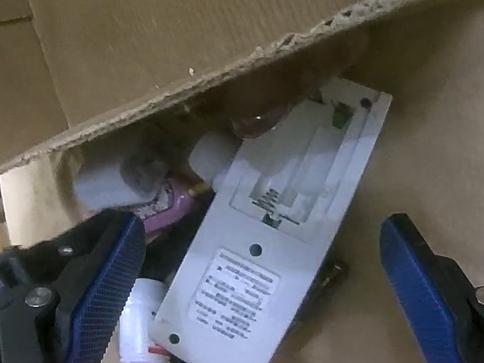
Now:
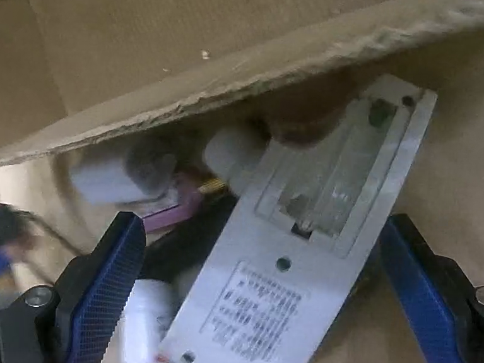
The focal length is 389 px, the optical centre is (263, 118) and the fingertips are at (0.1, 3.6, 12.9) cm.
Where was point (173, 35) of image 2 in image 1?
[159, 52]
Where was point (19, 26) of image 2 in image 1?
[24, 49]
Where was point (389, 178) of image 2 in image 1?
[348, 170]
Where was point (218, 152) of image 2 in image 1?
[201, 157]
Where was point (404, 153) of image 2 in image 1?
[362, 148]
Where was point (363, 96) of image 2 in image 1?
[326, 100]
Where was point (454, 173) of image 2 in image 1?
[413, 167]
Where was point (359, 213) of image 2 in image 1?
[323, 202]
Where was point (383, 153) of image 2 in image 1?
[343, 148]
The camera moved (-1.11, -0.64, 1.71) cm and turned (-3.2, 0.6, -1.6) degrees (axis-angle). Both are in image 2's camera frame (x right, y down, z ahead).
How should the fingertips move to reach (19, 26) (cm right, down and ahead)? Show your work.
Match in image 1: (24, 49)
Lens distortion: too large to triangulate
Depth: about 21.5 cm
Right of the camera: about -16.1 cm
Down from the camera: about -6.0 cm
From the fingertips = (right, down, depth) - fingertips = (-16.1, -6.0, 21.5) - (0.1, 3.6, 12.9) = (-16.2, -9.6, 8.6) cm
Between the fingers? no
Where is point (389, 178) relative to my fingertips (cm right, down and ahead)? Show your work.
Match in image 1: (348, 170)
Lens distortion: small
Without the rotation = (348, 170) rotated by (3.2, -0.6, 1.6) degrees = (342, 150)
Parallax in x = 342 - 389 = -47 px
Pixels from centre = 342 - 263 = 79 px
Depth = (focal length * move right - pixels from centre * move ahead) / parallax = (389 * (-1.11) - 79 * 1.71) / (-47) = (-431.79 - 135.09) / (-47) = -566.88 / (-47) = 12.1 cm
Right of the camera: about 4.1 cm
Down from the camera: about 2.0 cm
From the fingertips = (right, down, depth) - fingertips = (4.1, 2.0, 12.1) - (0.1, 3.6, 12.9) = (4.0, -1.6, -0.8) cm
Between the fingers? no
